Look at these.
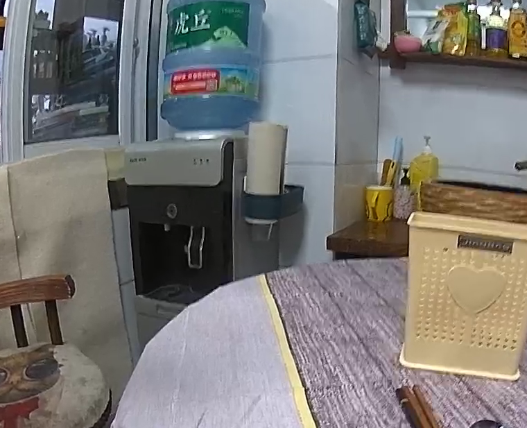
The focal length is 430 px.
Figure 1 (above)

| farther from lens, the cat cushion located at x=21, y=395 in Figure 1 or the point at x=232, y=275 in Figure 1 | The point at x=232, y=275 in Figure 1. |
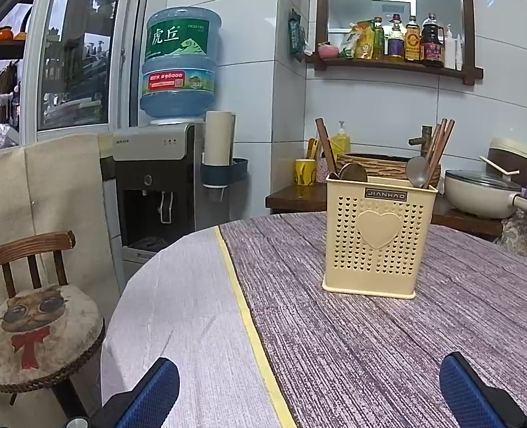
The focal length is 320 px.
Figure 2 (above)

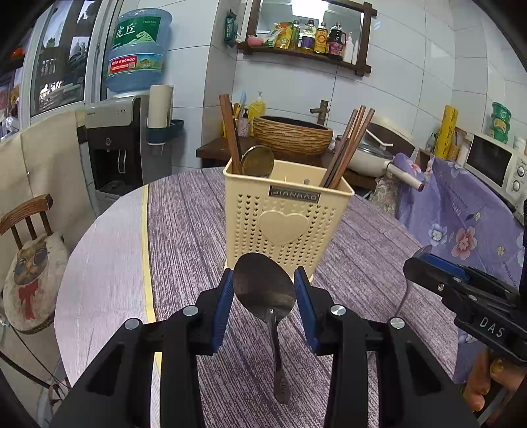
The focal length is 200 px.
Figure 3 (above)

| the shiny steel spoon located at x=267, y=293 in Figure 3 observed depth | 108 mm. |
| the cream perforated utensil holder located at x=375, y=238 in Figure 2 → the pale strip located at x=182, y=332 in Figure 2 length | 263 mm. |
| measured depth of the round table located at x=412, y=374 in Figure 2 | 253 mm. |
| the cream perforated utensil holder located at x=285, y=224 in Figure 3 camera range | 225 mm. |
